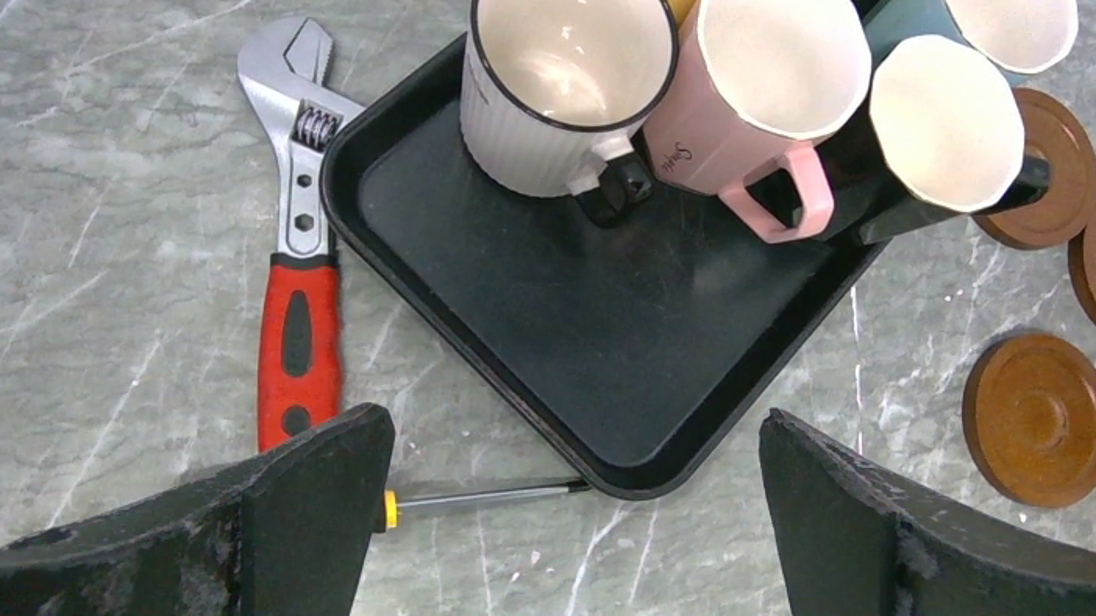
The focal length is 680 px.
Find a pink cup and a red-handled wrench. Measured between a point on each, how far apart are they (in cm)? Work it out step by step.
Pink cup: at (773, 74), depth ≈ 30.0 cm
Red-handled wrench: at (305, 113), depth ≈ 32.7 cm
Offset across the image ≈ 22.2 cm
Depth offset = 32.7 - 30.0 = 2.7 cm
Straight-line distance = sqrt(offset across the image^2 + depth offset^2) = sqrt(22.2^2 + 2.7^2) = 22.4 cm
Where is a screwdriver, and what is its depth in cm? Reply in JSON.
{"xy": [475, 499], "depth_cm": 33.4}
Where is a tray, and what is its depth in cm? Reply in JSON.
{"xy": [631, 328], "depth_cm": 36.8}
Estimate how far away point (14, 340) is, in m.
0.296
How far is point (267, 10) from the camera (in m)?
0.342
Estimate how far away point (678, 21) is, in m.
0.314
